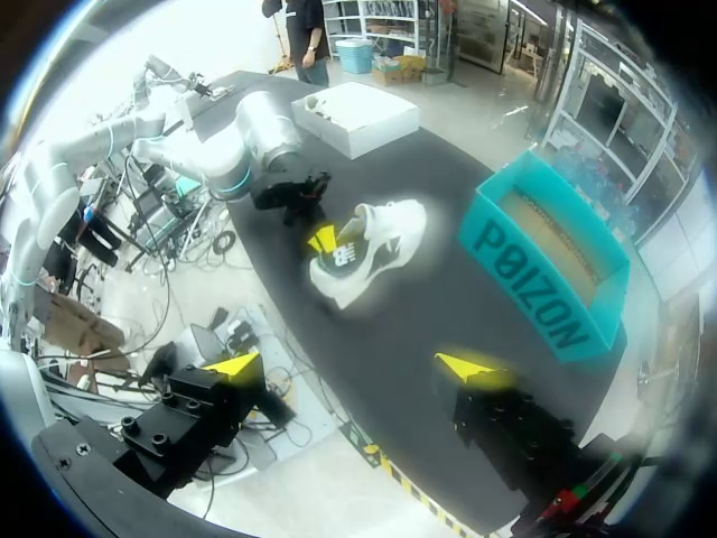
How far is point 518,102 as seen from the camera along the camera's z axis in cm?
219.3

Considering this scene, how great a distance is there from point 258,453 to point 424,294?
0.932m

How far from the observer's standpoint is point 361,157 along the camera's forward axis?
2.126ft

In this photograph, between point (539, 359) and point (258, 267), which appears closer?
point (539, 359)

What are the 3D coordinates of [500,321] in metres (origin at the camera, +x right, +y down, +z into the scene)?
(0.307, 0.101, 0.408)

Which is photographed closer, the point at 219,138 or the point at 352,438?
the point at 219,138

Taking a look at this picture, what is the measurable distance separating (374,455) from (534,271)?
3.560ft

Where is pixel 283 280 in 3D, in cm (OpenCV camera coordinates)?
(-14.5, 1.9, 50.3)

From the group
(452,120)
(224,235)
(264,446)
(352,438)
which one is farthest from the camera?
(452,120)

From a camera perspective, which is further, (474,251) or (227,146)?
(474,251)

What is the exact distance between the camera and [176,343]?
2.981 feet

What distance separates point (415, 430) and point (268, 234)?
1.777 feet

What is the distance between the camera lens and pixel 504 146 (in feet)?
5.714

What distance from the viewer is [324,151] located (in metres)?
0.681

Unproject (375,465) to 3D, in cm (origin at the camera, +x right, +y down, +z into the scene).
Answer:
(12.5, 95.3, 87.2)

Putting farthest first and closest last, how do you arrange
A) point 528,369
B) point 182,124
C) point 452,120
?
point 182,124, point 452,120, point 528,369

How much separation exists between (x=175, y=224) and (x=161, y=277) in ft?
1.511

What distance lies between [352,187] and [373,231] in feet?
0.854

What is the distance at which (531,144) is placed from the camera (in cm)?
174.8

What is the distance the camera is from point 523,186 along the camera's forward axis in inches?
19.61

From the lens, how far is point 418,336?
421 millimetres

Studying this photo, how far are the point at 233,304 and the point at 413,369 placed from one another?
1246mm

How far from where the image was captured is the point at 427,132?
683 millimetres
